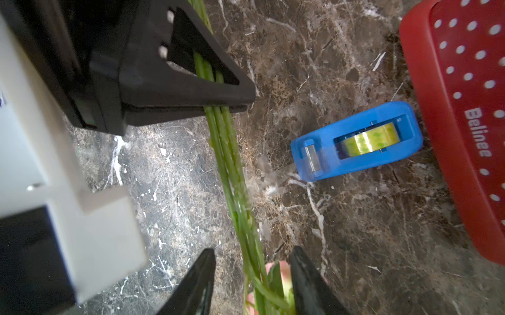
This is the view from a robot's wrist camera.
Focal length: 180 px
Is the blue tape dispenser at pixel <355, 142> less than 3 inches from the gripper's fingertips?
No.
